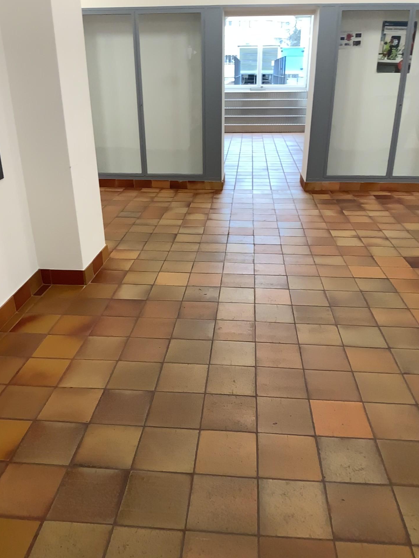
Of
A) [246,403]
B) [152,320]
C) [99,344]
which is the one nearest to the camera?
[246,403]

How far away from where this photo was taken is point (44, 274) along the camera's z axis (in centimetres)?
345

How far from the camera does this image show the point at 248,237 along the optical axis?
4504 mm

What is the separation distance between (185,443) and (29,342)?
4.06 ft

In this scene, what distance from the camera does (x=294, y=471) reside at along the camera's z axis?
187cm

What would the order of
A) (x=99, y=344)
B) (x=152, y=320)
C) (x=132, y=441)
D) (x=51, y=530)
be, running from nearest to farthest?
(x=51, y=530), (x=132, y=441), (x=99, y=344), (x=152, y=320)

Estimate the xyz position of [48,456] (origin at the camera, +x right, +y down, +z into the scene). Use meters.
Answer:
(-0.67, 0.74, 1.95)

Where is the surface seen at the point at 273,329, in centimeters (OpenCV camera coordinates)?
(39, 31, 289)

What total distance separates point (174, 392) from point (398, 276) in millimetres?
2167

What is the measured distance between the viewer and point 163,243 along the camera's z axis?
4335mm

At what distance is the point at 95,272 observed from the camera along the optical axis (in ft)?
12.0

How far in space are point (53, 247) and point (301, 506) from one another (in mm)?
2464

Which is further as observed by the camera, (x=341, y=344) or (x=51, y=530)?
(x=341, y=344)

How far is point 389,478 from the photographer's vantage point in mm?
1835

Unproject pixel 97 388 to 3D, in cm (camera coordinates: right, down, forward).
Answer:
(-56, 55, 236)

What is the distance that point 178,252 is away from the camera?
413 centimetres

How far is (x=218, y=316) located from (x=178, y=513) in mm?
1493

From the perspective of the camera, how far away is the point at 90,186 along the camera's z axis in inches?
140

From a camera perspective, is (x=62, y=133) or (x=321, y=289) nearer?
(x=62, y=133)

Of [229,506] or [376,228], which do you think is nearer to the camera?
[229,506]

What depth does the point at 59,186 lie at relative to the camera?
3.23m

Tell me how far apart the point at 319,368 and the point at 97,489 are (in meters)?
1.29

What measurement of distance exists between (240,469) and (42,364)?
4.14ft
